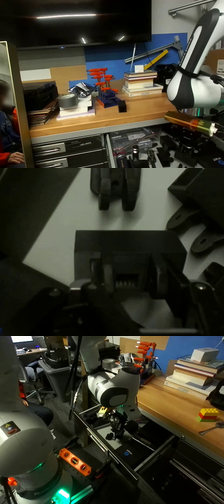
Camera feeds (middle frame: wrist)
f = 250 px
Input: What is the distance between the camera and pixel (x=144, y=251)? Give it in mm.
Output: 166 mm.
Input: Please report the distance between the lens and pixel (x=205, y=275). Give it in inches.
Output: 9.1 in.
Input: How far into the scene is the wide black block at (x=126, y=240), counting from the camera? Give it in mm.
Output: 175 mm.
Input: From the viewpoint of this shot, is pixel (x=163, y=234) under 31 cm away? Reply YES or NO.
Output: YES.
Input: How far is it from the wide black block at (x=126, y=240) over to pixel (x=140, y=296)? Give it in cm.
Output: 8.1 cm.
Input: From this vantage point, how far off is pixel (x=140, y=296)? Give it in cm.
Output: 23.8 cm.
